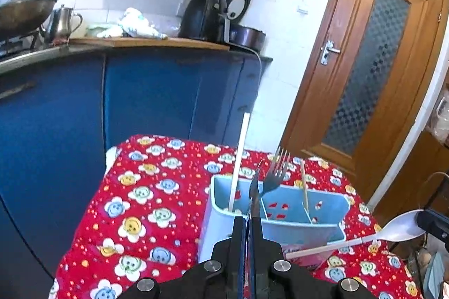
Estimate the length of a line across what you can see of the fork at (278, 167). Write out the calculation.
Real size ~ 5.7 cm
Opposite edges: (268, 192), (286, 150)
Apparent size = sqrt((286 - 268)**2 + (192 - 150)**2) = 46 px
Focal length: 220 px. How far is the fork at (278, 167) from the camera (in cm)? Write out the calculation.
Depth = focal length * real size / apparent size = 220 * 5.7 / 46 = 27.3 cm
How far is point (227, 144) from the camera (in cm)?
149.8
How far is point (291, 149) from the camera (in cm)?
162.7
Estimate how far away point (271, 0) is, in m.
1.226
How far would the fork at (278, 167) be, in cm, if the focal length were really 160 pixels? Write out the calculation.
Depth = focal length * real size / apparent size = 160 * 5.7 / 46 = 19.8 cm
